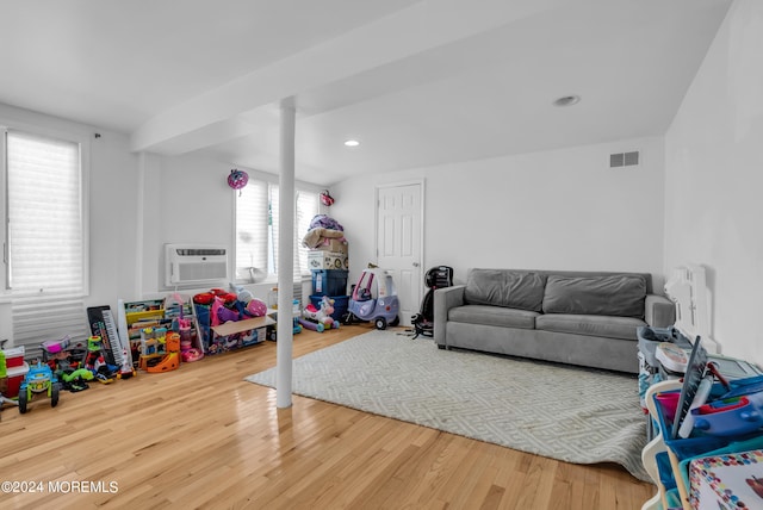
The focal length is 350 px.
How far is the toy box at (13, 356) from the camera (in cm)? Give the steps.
Edges: (14, 346), (14, 367)
True size ≈ 16.5 cm
Size in the image = 367 - 346 = 21 px
Distance from the camera = focal length × true size / size in the image = 350 × 16.5 / 21 = 275.0 cm
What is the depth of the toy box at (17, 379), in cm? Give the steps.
Edges: (25, 362), (10, 397)
True size ≈ 29.9 cm
Size in the image = √((25 - 10)² + (397 - 362)²) = 38 px
Distance from the camera = focal length × true size / size in the image = 350 × 29.9 / 38 = 275.4 cm
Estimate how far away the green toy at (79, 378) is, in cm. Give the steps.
Edges: (61, 383), (94, 376)
True size ≈ 28.8 cm
Size in the image = √((94 - 61)² + (383 - 376)²) = 34 px
Distance from the camera = focal length × true size / size in the image = 350 × 28.8 / 34 = 296.5 cm
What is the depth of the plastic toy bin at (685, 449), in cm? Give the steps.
Edges: (653, 393), (751, 437)
True size ≈ 27.2 cm
Size in the image = √((751 - 653)² + (437 - 393)²) = 107 px
Distance from the camera = focal length × true size / size in the image = 350 × 27.2 / 107 = 89.0 cm
